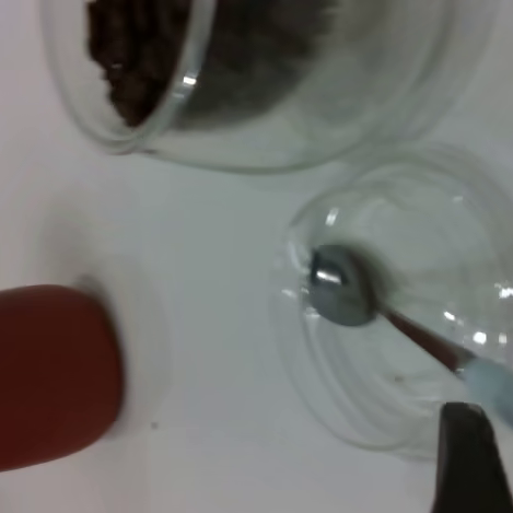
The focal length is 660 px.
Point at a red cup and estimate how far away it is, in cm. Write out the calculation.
Position in the image: (55, 352)
Edge pixels: (57, 287), (57, 457)
Apparent size = 457 − 287 = 170 px
True size ≈ 8.7 cm
Depth = focal length × true size / apparent size = 660 × 8.7 / 170 = 33.8 cm
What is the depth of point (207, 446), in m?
0.296
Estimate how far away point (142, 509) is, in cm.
35.2
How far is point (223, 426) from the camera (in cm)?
28.4
